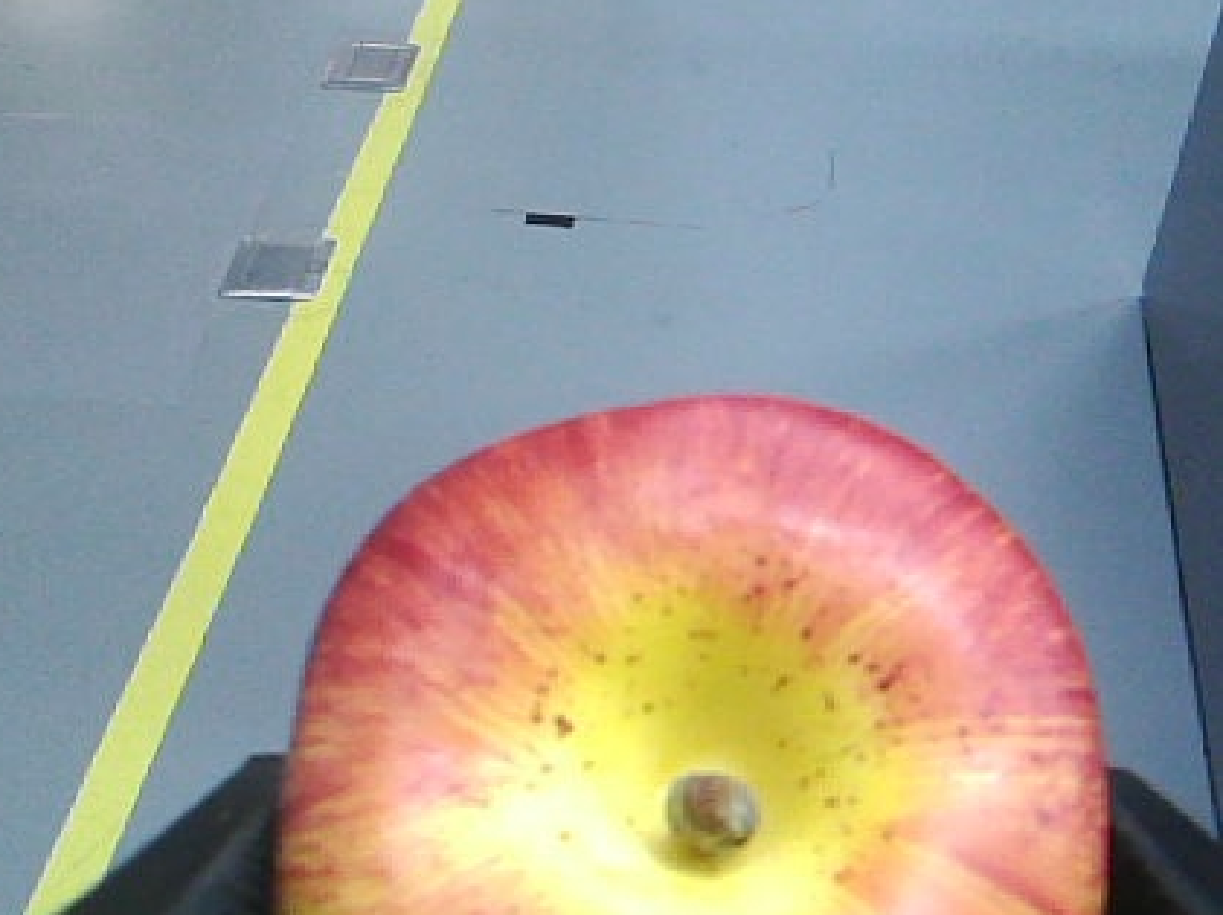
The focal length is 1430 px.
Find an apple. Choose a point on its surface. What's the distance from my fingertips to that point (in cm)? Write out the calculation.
Where the fingertips would meet: pixel (696, 865), depth: about 12.0 cm
Apple: pixel (689, 901), depth: about 11.1 cm
Forward = object depth - fingertip depth = 11.1 - 12.0 = -0.9 cm
Right of the fingertips: about -0.1 cm
Down from the fingertips: about 0.0 cm
Straight-line distance = sqrt(forward^2 + right^2 + down^2) = sqrt((-0.9)^2 + (-0.1)^2 + 0.0^2) = 0.9 cm
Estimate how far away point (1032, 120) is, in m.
1.913
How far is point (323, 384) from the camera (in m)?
1.614
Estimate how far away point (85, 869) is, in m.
1.210
